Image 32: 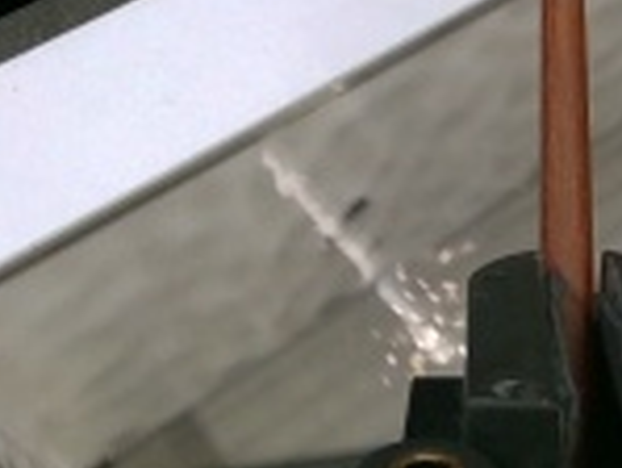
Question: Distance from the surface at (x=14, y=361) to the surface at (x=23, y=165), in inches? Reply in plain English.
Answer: Somewhere around 4.6 inches.

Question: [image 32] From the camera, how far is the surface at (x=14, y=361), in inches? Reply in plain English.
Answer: 7.7 inches from the camera.

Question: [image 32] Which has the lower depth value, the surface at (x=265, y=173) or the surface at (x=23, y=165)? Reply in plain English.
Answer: The surface at (x=265, y=173).

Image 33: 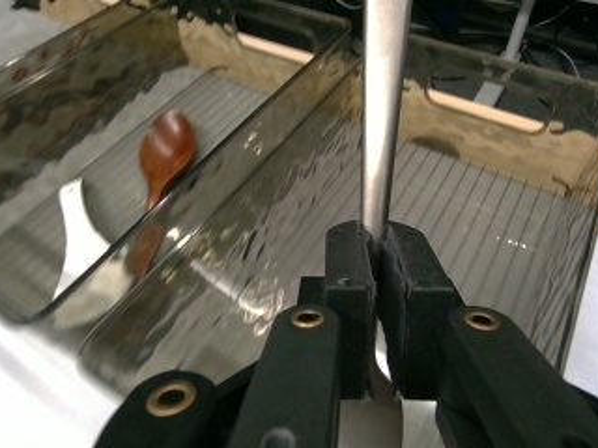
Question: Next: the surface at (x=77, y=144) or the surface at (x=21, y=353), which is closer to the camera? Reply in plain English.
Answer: The surface at (x=21, y=353) is the nearer one.

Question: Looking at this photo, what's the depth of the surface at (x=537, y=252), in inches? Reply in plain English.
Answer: 9.6 inches or so.

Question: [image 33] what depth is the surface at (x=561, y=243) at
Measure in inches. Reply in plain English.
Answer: 8.5 inches, roughly.

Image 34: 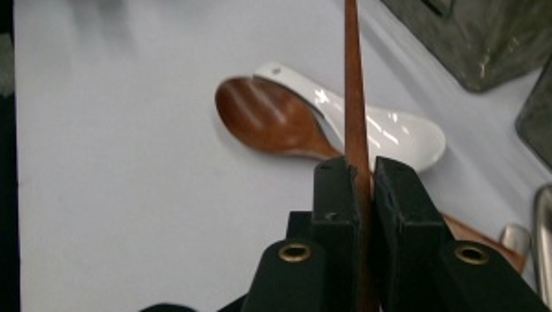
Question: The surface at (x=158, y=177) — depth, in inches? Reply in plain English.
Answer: The depth is 9.2 inches.

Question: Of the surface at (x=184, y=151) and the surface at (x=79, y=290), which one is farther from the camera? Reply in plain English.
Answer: I'd go with the surface at (x=184, y=151).

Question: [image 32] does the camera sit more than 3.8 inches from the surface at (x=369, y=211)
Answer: Yep

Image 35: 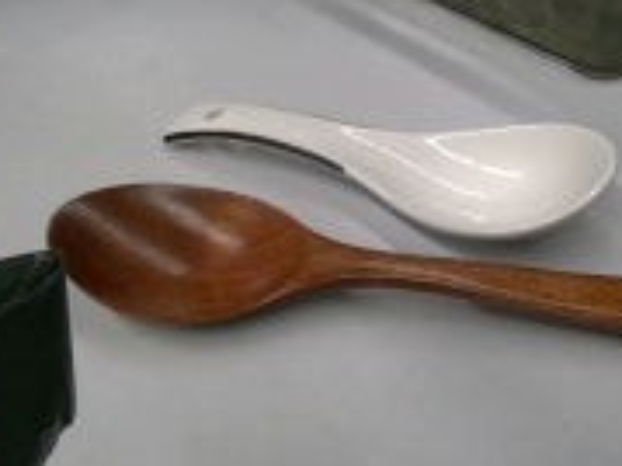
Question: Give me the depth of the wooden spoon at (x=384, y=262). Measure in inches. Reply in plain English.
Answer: Its depth is about 6.8 inches.

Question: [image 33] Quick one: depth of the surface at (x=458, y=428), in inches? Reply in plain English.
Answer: I'd estimate 2.6 inches.

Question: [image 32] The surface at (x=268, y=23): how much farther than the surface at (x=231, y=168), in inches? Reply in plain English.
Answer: Roughly 5.0 inches farther from the camera.

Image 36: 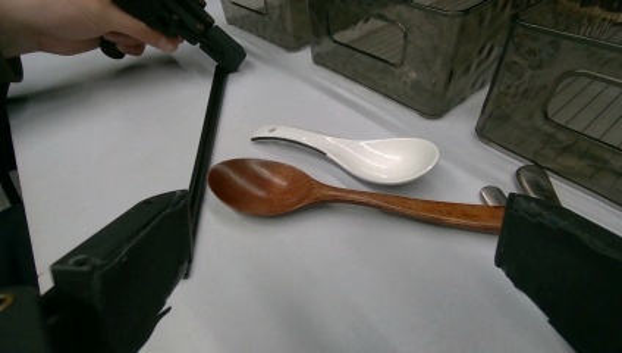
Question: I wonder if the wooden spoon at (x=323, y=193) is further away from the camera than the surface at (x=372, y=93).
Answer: Nope

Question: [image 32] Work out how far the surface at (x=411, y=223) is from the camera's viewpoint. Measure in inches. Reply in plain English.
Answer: 9.6 inches, roughly.

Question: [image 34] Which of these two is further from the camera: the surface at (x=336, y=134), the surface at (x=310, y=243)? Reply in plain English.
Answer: Farther: the surface at (x=336, y=134)

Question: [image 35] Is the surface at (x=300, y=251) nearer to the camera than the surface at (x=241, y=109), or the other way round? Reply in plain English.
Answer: The surface at (x=300, y=251) is the nearer one.

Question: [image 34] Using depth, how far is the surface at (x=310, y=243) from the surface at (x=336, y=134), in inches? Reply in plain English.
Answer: Close to 6.2 inches.

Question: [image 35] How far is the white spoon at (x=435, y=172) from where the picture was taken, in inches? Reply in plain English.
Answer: 7.6 inches or so.

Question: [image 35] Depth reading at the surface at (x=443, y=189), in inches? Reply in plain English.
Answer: I'd say 7.5 inches.

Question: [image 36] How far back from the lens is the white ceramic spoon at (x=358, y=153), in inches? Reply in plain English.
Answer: That's 8.1 inches.

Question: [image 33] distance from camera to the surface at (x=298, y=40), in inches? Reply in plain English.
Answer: I'd estimate 13.0 inches.

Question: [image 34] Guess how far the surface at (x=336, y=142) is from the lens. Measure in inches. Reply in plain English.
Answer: Somewhere near 8.7 inches.

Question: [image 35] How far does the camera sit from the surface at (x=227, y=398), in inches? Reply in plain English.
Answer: It's about 6.7 inches away.

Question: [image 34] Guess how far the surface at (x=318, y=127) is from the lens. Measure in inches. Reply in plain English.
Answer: About 8.6 inches from the camera.

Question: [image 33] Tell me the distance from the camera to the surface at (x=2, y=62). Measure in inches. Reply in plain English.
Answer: 16.4 inches, roughly.

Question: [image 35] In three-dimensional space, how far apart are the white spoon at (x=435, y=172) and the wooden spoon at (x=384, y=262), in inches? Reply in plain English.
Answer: About 1.3 inches apart.

